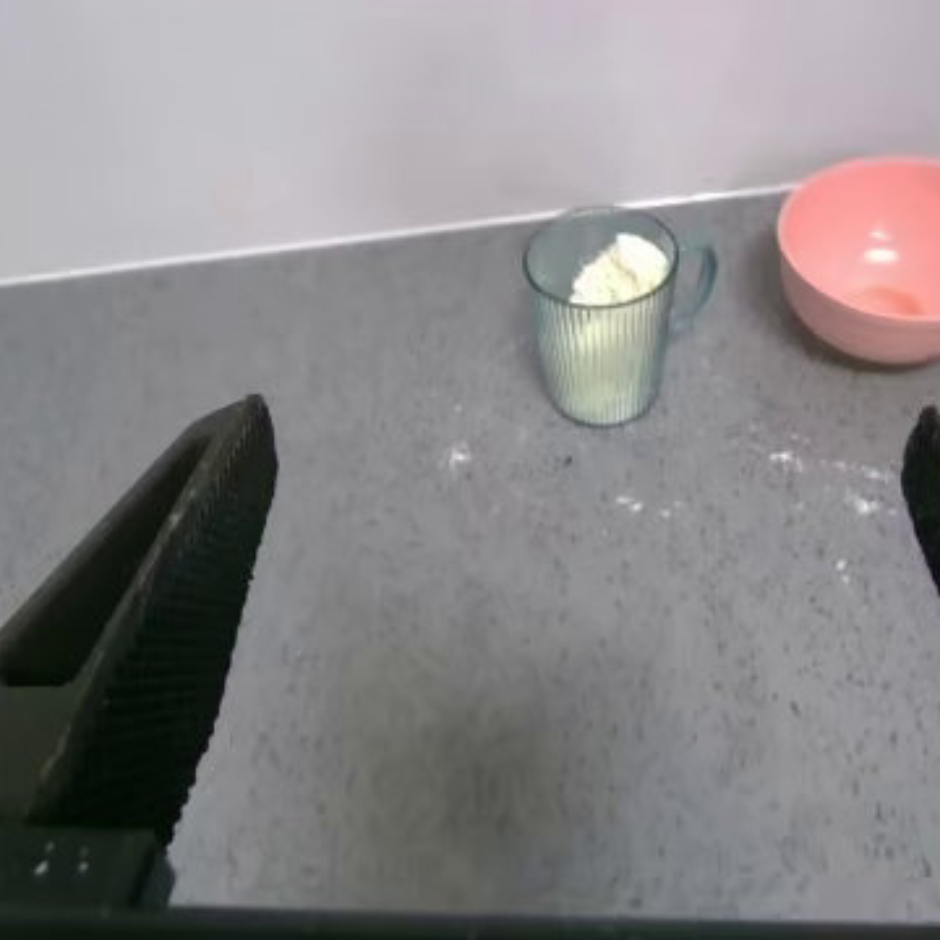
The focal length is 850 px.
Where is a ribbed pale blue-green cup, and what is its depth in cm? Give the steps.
Pixel: (601, 343)
Opposite edges: (551, 398), (647, 216)
Size in the image = √((647 - 551)² + (398 - 216)²) = 206 px
True size ≈ 11.8 cm
Distance from the camera = focal length × true size / size in the image = 850 × 11.8 / 206 = 48.7 cm
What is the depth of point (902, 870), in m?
0.361
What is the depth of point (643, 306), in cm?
43.6
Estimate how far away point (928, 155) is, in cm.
62.4
